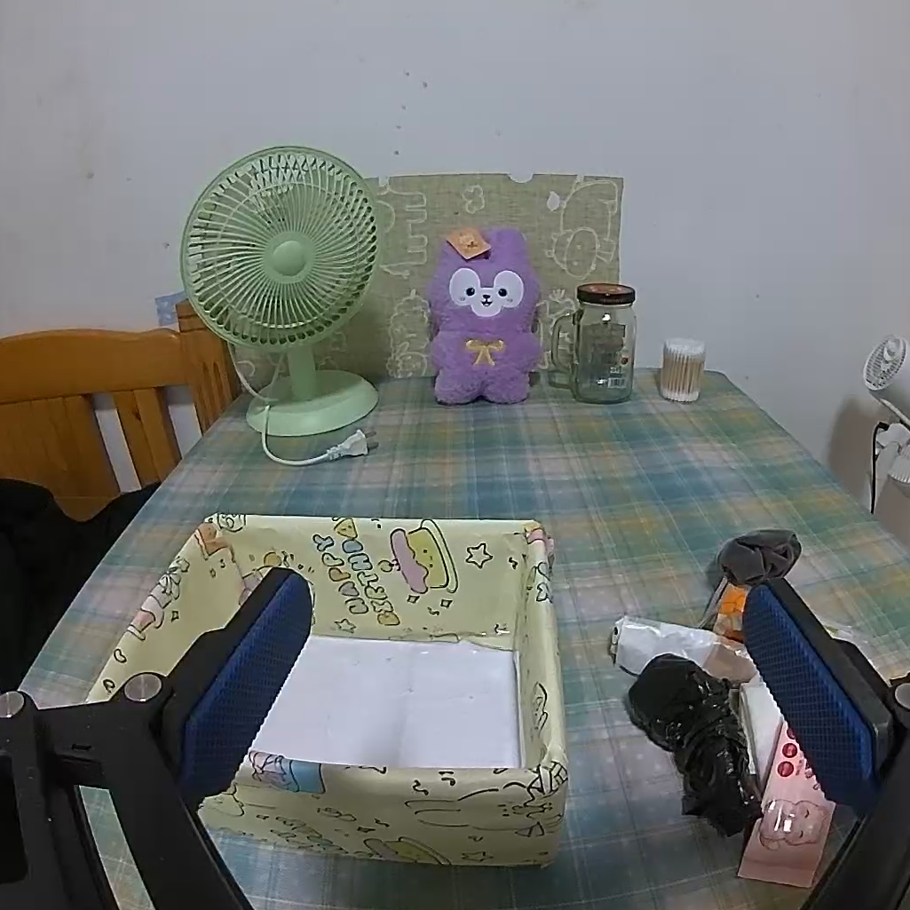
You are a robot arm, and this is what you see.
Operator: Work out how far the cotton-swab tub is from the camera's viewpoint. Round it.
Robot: Close to 67 cm.
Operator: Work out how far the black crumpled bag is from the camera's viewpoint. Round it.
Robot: Close to 22 cm.
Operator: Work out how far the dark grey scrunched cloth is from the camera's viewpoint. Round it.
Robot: Close to 33 cm.
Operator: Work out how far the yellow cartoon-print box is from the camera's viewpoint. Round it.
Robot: Close to 15 cm.
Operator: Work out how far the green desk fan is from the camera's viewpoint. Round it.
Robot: Close to 48 cm.
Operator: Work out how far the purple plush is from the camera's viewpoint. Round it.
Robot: Close to 65 cm.
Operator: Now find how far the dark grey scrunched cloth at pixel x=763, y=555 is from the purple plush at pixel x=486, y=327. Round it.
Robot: It's about 43 cm.
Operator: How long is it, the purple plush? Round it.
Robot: About 19 cm, I think.
